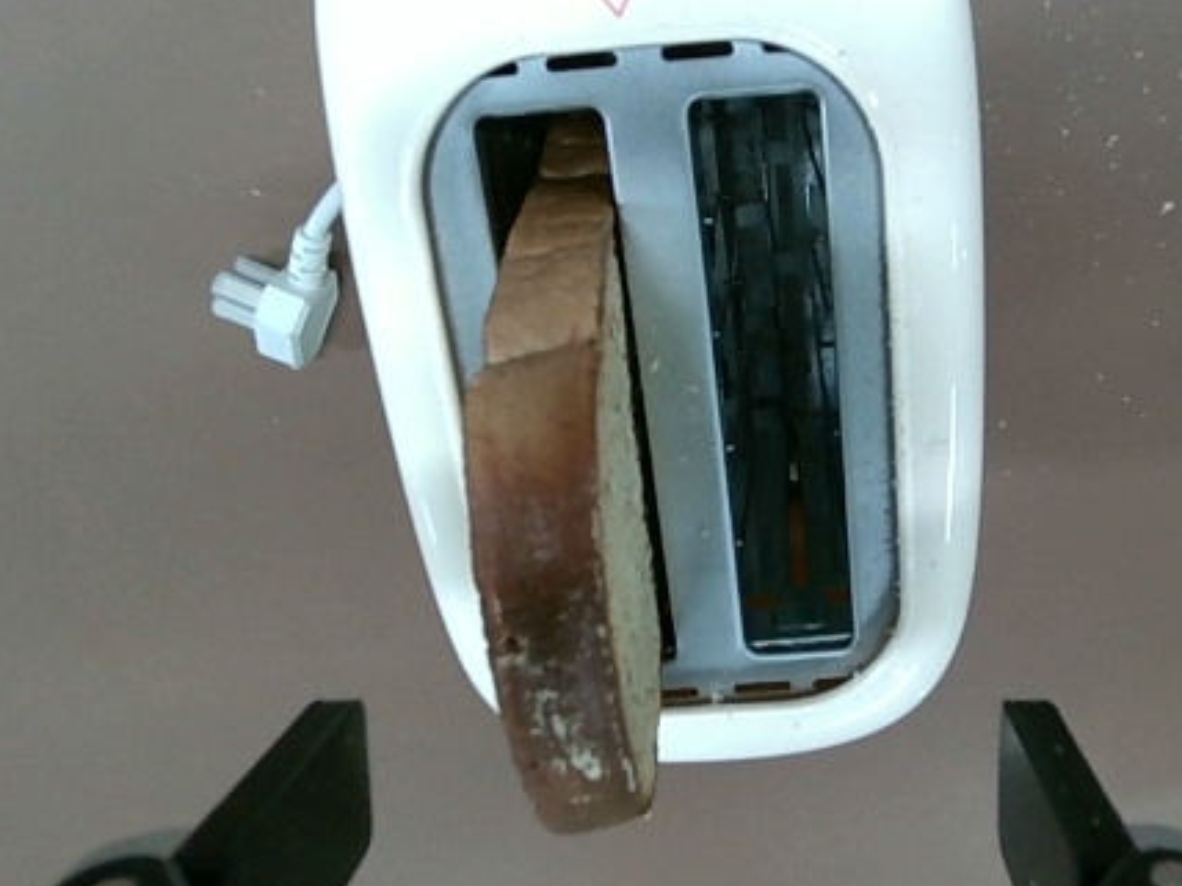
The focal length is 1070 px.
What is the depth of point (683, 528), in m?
0.238
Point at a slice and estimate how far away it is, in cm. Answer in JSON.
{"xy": [559, 514], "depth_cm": 15.6}
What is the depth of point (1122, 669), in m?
0.443
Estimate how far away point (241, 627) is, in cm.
43.7
